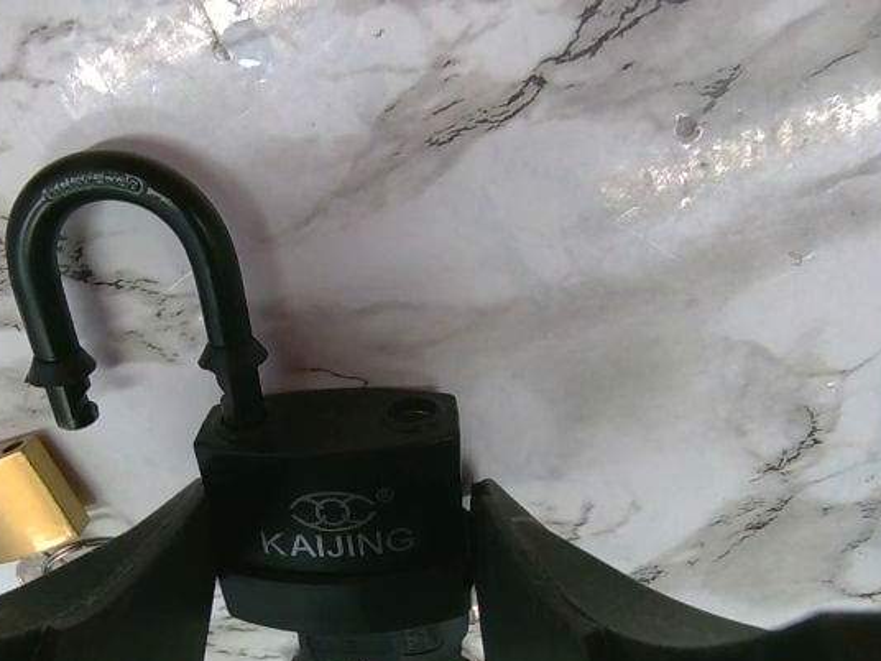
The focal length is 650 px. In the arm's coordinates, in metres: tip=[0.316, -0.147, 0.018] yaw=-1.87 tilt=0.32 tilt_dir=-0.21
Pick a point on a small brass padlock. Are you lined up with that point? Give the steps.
Small brass padlock: at (0, 499)
Where the gripper would land: (346, 483)
Error right in the picture ≈ -0.080 m
Error up in the picture ≈ -0.002 m
Picture right, in the arm's axes = (cos(yaw), sin(yaw)) = (cos(-1.87), sin(-1.87)) = (-0.295, -0.956)
Picture up, in the arm's axes = (-sin(yaw), cos(yaw)) = (0.956, -0.295)
Move = error right × picture right + error up × picture up = -0.080 × (-0.295, -0.956) + (-0.002) × (0.956, -0.295) = (0.022, 0.077) m
New position = tip + move = (0.316, -0.147) + (0.022, 0.077) = (0.338, -0.070) m
Length of the move = √(0.022² + 0.077²) = 0.080 m
Lined up (within 0.02 m)? 0.080 ≥ 0.02, so no
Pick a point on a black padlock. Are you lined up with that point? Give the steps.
Black padlock: at (334, 495)
Where the gripper would land: (346, 483)
Error right in the picture ≈ 0.000 m
Error up in the picture ≈ 0.015 m
Picture right, in the arm's axes = (cos(yaw), sin(yaw)) = (cos(-1.87), sin(-1.87)) = (-0.295, -0.956)
Picture up, in the arm's axes = (-sin(yaw), cos(yaw)) = (0.956, -0.295)
Move = error right × picture right + error up × picture up = 0.000 × (-0.295, -0.956) + 0.015 × (0.956, -0.295) = (0.014, -0.004) m
New position = tip + move = (0.316, -0.147) + (0.014, -0.004) = (0.330, -0.151) m
Length of the move = √(0.014² + (-0.004)²) = 0.015 m
Lined up (within 0.02 m)? 0.015 < 0.02, so yes
